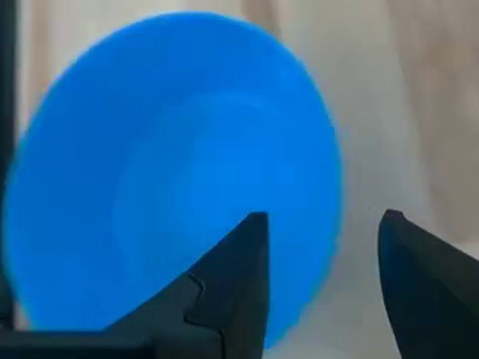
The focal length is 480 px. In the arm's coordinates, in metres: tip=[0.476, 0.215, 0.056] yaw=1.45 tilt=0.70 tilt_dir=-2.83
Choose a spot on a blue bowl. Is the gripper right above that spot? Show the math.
Blue bowl: pixel (177, 142)
Going straight down, the gripper lands at: (368, 244)
Offset right in the picture ≈ -0.072 m
Offset up in the picture ≈ 0.042 m
Picture right, in the arm's axes = (cos(yaw), sin(yaw)) = (cos(1.45), sin(1.45)) = (0.121, 0.993)
Picture up, in the arm's axes = (-sin(yaw), cos(yaw)) = (-0.993, 0.121)
Move = offset right * picture right + offset up * picture up = -0.072 * (0.121, 0.993) + 0.042 * (-0.993, 0.121) = (-0.050, -0.066) m
Goal = tip + move = (0.476, 0.215) + (-0.050, -0.066) = (0.426, 0.149) m
Length of the move = sqrt((-0.050)^2 + (-0.066)^2) = 0.083 m
Lined up (within 0.02 m)? 0.083 >= 0.02, so no
